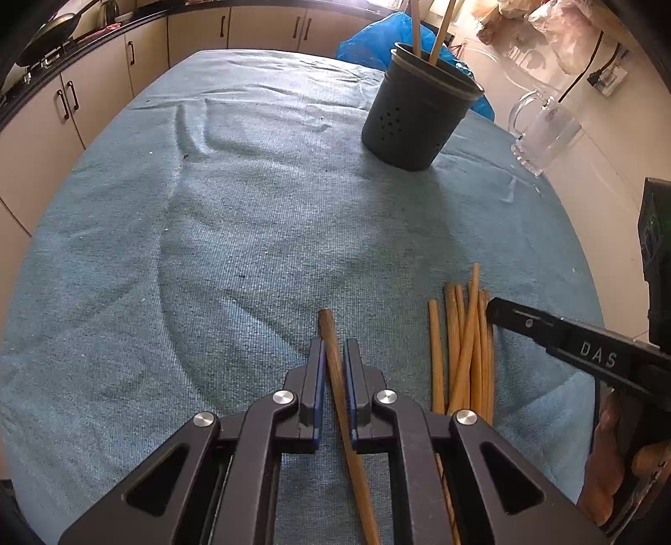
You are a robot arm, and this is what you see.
<question>What's the z-distance of pixel column 510, row 94 from the camera (millimetres)?</question>
<answer>514 mm, roughly.</answer>
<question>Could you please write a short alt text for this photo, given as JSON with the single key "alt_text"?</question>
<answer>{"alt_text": "A gripper over a blue cloth-covered table with wooden sticks and a dark holder, in a kitchen"}</answer>
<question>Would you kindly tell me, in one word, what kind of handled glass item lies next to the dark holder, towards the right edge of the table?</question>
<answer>Mug</answer>
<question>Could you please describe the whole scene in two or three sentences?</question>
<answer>A dark two-fingered gripper reaches over a table covered with a blue cloth, with one wooden stick between its fingers and a group of similar sticks to the right. A dark holder with small holes stands towards the far side of the table, with more sticks in it, near a clear glass mug and a bright blue plastic bag. Pale kitchen cabinets and a dark countertop with a pan on a stove are in the background, and part of a hand shows at the right edge.</answer>
